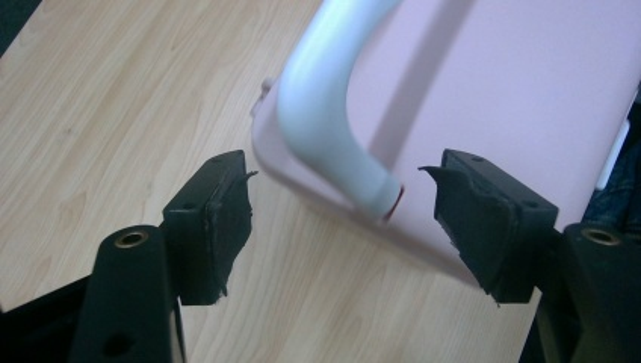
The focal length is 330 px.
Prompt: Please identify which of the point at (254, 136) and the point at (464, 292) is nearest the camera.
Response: the point at (254, 136)

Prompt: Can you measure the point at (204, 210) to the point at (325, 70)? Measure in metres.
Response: 0.049 m

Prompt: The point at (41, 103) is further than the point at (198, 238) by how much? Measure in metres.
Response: 0.272 m

